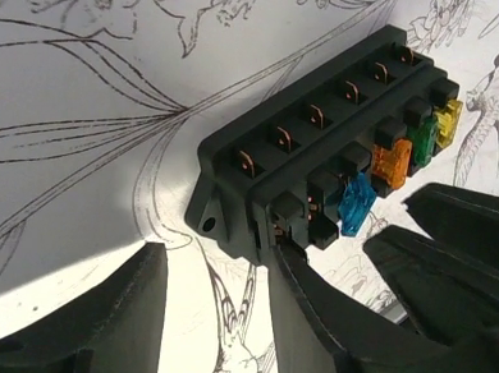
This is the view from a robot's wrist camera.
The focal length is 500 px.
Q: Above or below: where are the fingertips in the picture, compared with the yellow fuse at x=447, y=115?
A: Below
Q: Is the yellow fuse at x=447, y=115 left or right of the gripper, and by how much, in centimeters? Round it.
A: 9 cm to the right
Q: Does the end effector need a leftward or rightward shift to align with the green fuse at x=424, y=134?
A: Right
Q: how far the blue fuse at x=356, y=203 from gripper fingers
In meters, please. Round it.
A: ~0.05 m
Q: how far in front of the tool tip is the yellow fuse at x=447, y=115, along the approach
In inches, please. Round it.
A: ~2 in
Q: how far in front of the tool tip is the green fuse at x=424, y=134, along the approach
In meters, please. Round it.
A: ~0.04 m
